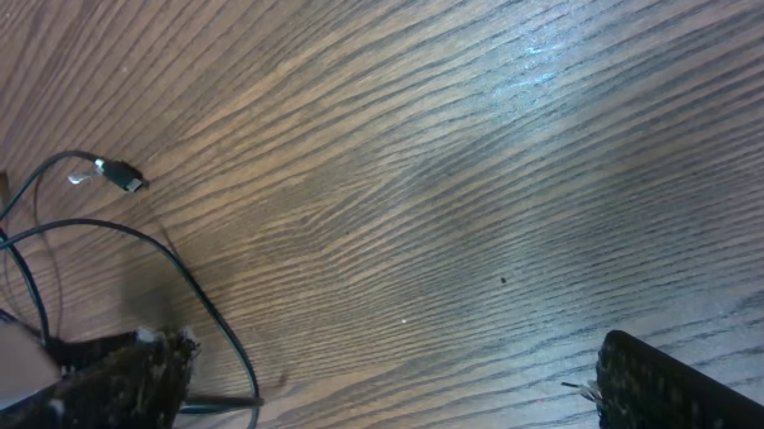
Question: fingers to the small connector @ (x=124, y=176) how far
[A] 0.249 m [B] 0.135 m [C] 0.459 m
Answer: [A]

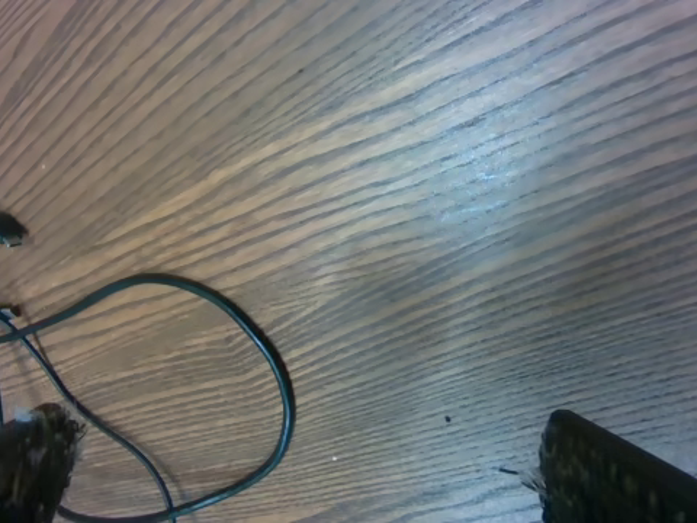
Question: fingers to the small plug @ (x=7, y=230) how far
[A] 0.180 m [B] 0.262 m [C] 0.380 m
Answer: [B]

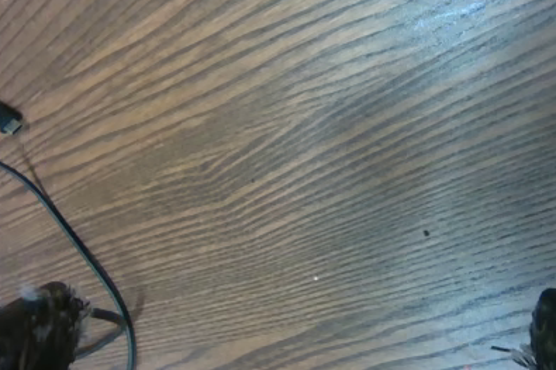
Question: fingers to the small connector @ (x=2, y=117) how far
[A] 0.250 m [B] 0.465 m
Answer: [A]

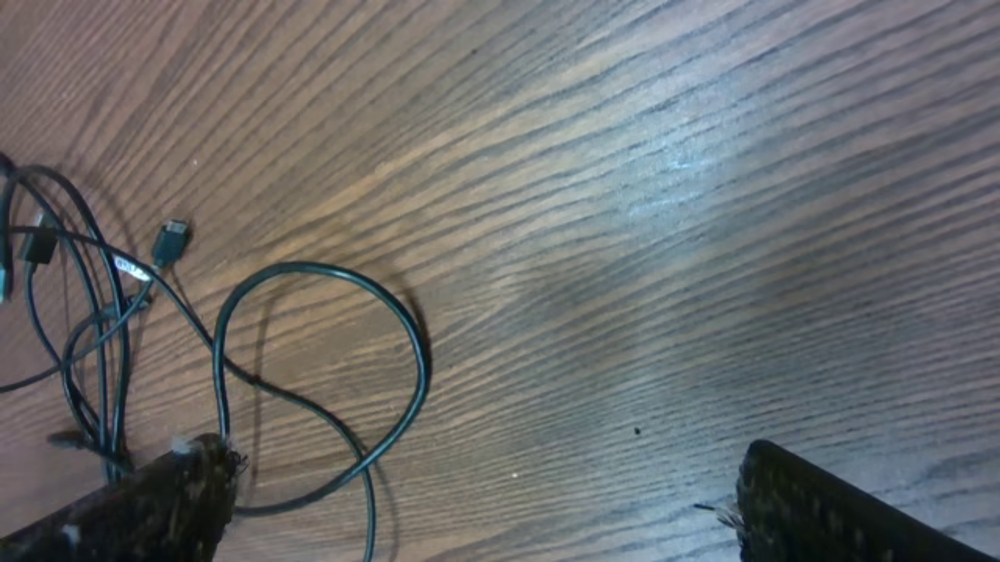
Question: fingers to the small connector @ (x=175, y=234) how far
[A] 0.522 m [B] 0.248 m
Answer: [B]

